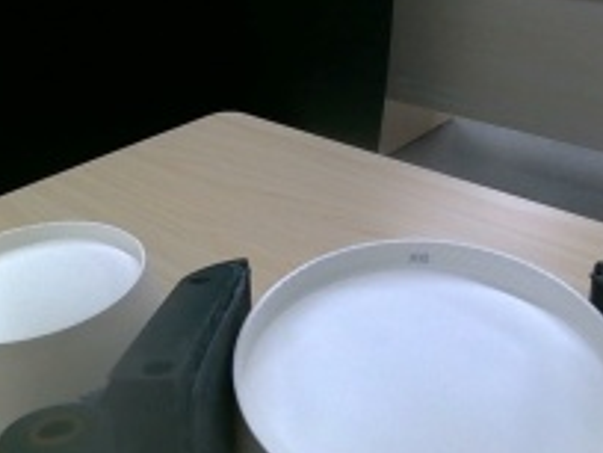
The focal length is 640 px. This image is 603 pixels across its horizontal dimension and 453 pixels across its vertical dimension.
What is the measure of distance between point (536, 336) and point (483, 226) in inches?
14.73

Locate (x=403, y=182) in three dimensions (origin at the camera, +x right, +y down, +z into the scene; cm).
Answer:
(8.3, -3.5, 51.6)

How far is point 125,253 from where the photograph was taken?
0.168 m

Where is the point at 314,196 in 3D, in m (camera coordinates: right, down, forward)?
(0.012, -0.022, 0.501)

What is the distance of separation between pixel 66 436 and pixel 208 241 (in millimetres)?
388

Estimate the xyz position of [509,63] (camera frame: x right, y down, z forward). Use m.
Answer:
(0.508, -0.393, 1.542)

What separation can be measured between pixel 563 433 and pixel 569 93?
1555 mm

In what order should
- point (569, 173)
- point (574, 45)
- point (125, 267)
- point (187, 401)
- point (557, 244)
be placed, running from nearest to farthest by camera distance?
point (187, 401), point (125, 267), point (557, 244), point (574, 45), point (569, 173)

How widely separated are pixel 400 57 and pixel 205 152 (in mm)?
1277

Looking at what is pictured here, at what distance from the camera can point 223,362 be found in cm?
8.4

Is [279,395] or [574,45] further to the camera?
[574,45]

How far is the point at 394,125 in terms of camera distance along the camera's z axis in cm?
187.3

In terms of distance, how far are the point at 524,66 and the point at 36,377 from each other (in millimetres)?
1557

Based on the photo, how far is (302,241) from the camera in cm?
44.4

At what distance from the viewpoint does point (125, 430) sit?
0.228 feet

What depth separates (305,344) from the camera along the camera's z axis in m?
0.087

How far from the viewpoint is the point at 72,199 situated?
1.703 feet

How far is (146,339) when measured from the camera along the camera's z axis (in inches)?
3.10

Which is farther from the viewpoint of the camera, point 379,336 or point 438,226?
point 438,226

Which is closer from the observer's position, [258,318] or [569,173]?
[258,318]

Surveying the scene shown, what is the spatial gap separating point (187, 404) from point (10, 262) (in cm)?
11.6

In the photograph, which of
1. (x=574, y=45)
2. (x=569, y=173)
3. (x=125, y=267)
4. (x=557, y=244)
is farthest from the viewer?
(x=569, y=173)

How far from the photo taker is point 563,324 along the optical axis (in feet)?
0.289
